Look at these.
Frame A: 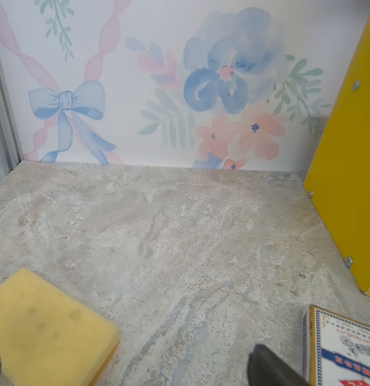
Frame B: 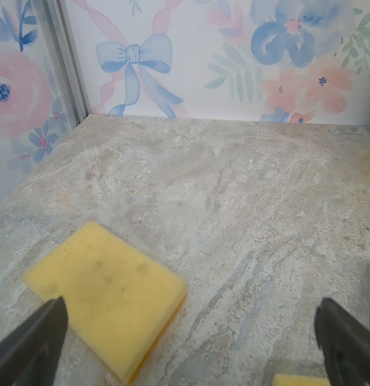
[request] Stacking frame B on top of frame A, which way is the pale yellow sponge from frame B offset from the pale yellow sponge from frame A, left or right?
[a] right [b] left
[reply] a
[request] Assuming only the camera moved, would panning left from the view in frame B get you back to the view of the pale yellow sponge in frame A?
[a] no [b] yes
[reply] a
